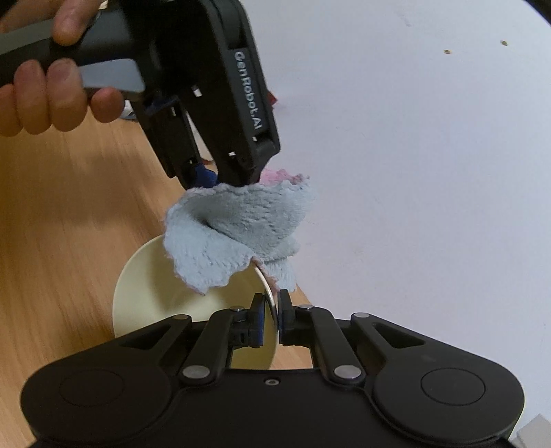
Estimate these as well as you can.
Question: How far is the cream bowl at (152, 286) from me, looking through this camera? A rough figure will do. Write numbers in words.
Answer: Fifteen centimetres

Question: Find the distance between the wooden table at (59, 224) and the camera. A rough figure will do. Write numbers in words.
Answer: Sixteen centimetres

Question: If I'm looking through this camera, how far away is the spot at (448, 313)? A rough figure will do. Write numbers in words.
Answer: Thirty-eight centimetres

